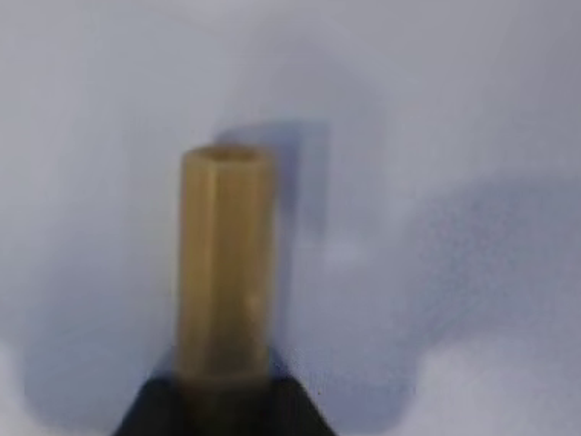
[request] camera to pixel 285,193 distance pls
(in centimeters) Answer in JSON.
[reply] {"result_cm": 10.7}
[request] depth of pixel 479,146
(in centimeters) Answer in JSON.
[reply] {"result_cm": 10.5}
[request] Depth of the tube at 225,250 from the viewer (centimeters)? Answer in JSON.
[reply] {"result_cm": 10.0}
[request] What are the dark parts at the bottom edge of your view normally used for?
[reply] They look like your gripper's fingers, which are used for grasping and holding objects.
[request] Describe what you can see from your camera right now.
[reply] A blurry tan or brass-coloured hexagonal piece with an opening at its top end stands out against a pale, bluish-grey surface with soft shadows, with dark gripper parts at the bottom edge.
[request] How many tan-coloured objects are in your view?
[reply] There is one tan-coloured object.
